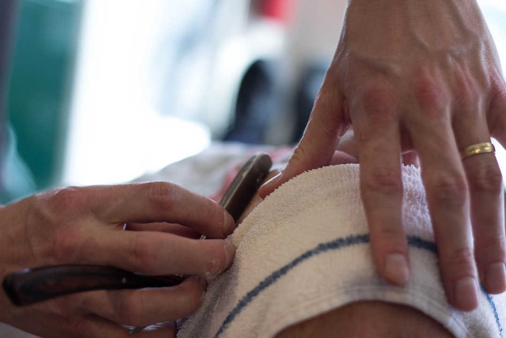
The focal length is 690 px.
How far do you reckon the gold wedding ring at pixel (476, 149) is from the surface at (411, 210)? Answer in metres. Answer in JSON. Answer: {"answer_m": 0.051}
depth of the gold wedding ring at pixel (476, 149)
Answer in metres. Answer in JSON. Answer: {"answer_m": 0.391}
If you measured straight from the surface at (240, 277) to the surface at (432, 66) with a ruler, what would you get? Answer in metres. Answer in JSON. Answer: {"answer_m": 0.163}
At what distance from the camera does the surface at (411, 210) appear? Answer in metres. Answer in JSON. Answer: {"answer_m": 0.386}
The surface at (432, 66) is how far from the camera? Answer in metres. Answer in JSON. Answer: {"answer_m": 0.395}
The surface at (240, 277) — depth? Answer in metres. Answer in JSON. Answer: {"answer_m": 0.391}
